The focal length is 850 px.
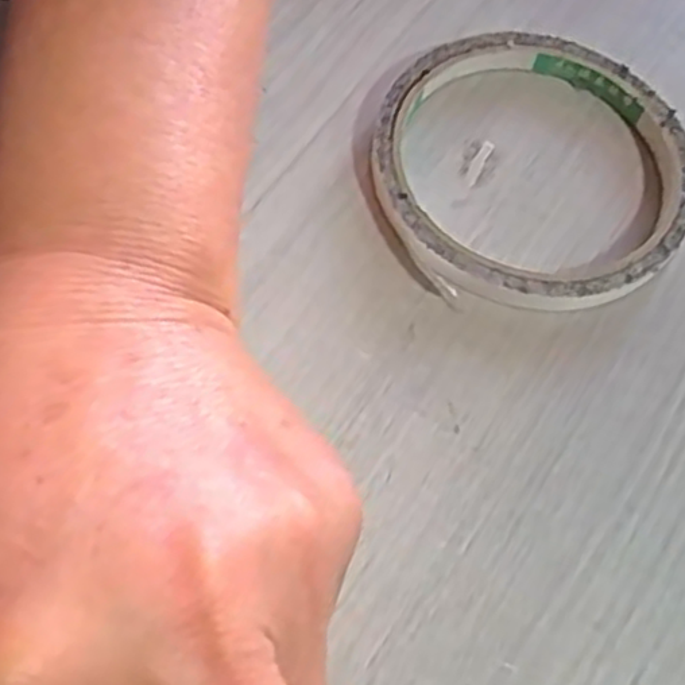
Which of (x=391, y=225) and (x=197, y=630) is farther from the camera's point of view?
(x=391, y=225)

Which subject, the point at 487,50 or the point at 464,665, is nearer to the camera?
the point at 464,665

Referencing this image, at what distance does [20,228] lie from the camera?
166 millimetres

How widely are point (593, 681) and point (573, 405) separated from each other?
0.209 ft

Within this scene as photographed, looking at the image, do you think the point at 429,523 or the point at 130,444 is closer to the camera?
the point at 130,444

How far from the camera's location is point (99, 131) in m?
0.171

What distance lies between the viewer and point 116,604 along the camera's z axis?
0.121 m

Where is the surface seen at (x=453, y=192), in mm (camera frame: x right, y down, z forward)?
(31, -43, 241)

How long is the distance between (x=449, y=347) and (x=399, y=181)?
4.7cm

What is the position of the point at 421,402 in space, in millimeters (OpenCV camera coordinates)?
(20, 15, 214)

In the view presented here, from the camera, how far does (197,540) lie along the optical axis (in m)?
0.129

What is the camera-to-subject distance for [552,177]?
0.804 feet

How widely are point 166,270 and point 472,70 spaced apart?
0.129 metres

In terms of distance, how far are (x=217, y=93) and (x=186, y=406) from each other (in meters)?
0.075

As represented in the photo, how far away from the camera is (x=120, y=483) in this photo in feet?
0.439

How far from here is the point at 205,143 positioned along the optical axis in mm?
183

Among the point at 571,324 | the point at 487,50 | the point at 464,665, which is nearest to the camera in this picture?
the point at 464,665

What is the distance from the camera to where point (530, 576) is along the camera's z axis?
0.199 m

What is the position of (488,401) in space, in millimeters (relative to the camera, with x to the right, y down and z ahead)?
(36, 15, 214)

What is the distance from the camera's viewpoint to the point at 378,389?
216 millimetres

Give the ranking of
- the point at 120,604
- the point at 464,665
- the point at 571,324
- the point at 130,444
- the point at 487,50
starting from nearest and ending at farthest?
the point at 120,604, the point at 130,444, the point at 464,665, the point at 571,324, the point at 487,50

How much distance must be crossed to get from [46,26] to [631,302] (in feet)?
0.525

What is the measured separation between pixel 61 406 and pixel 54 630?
0.040 metres
